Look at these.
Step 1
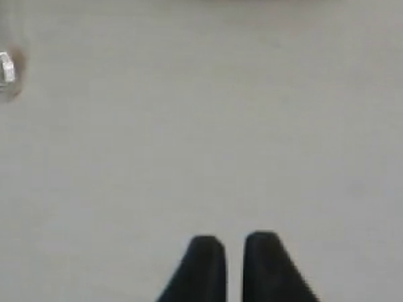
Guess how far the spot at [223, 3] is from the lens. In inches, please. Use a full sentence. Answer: Along the camera's viewing axis, the spot at [223, 3] is 14.6 inches out.
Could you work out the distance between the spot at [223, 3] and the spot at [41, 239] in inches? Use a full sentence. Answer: Going straight from the spot at [223, 3] to the spot at [41, 239] covers 7.0 inches.
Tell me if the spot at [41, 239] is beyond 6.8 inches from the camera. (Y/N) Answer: Y
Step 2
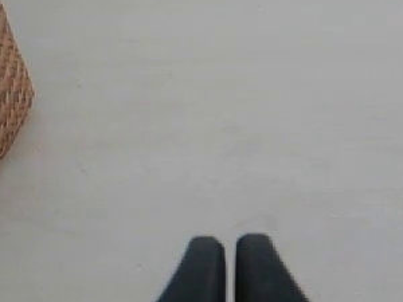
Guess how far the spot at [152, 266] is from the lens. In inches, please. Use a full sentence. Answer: The z-distance from the camera to the spot at [152, 266] is 13.3 inches.
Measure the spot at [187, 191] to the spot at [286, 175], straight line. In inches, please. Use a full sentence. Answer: The distance from the spot at [187, 191] to the spot at [286, 175] is 2.2 inches.
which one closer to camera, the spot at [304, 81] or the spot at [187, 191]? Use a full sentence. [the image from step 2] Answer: Looking at the spot at [304, 81] and the spot at [187, 191], the camera sits closer to the spot at [187, 191].
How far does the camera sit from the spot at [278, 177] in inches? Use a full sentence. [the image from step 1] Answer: Along the camera's viewing axis, the spot at [278, 177] is 13.4 inches out.
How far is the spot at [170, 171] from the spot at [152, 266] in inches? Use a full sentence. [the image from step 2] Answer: The Euclidean distance from the spot at [170, 171] to the spot at [152, 266] measures 2.7 inches.
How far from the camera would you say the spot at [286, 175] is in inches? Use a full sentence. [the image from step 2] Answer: The distance from the camera to the spot at [286, 175] is 14.8 inches.
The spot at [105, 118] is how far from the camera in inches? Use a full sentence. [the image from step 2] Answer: The scene depth at the spot at [105, 118] is 17.0 inches.
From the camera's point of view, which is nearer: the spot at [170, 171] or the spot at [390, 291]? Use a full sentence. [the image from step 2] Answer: Between the spot at [170, 171] and the spot at [390, 291], the one that comes first in depth is the spot at [390, 291].
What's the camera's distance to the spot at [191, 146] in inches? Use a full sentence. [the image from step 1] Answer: Judging by eye, the spot at [191, 146] is 14.4 inches from the camera.
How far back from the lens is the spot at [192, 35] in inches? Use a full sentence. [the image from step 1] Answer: The picture puts the spot at [192, 35] at a depth of 14.8 inches.
